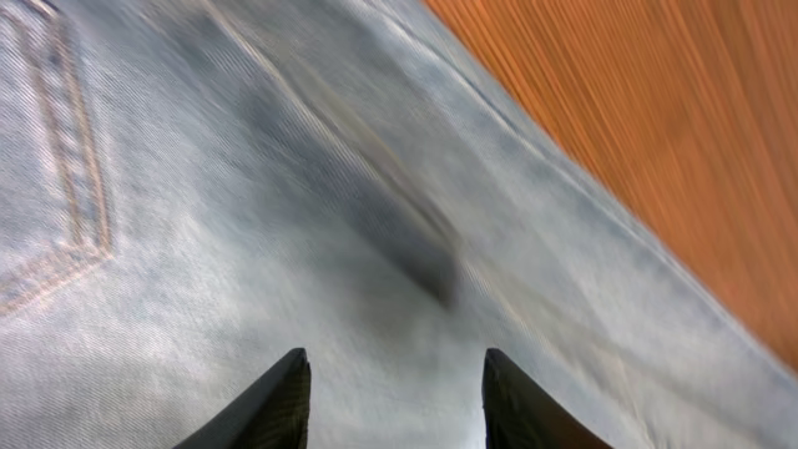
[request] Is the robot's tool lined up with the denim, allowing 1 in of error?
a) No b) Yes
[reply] a
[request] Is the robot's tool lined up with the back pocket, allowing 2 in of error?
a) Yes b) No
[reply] b
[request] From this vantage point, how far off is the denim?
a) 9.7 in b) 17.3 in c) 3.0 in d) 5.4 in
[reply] d
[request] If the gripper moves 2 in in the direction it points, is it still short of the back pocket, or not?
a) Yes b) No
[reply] b
